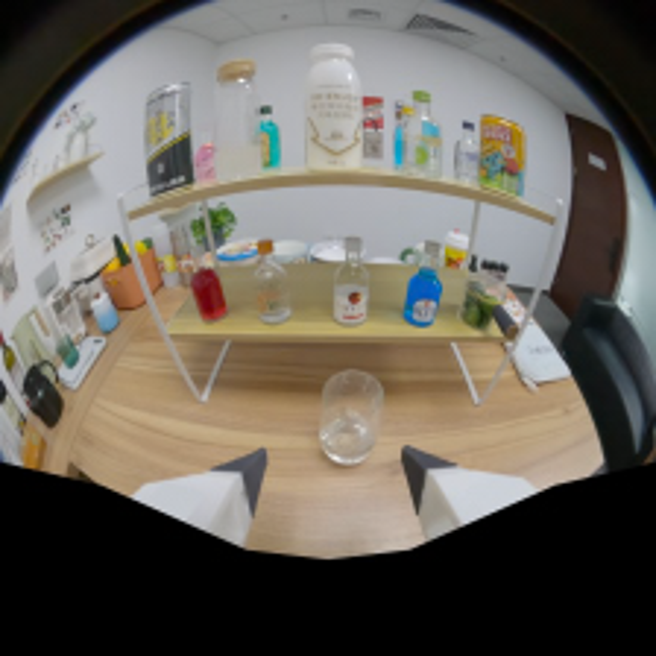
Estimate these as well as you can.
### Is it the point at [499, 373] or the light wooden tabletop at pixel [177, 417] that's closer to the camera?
point at [499, 373]

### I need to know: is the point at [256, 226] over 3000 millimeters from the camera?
no

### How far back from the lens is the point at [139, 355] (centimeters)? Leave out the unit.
47.9

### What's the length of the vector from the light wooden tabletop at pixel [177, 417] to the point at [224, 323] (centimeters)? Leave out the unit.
21.1

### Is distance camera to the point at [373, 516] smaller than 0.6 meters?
yes

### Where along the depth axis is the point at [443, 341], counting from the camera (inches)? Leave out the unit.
11.2

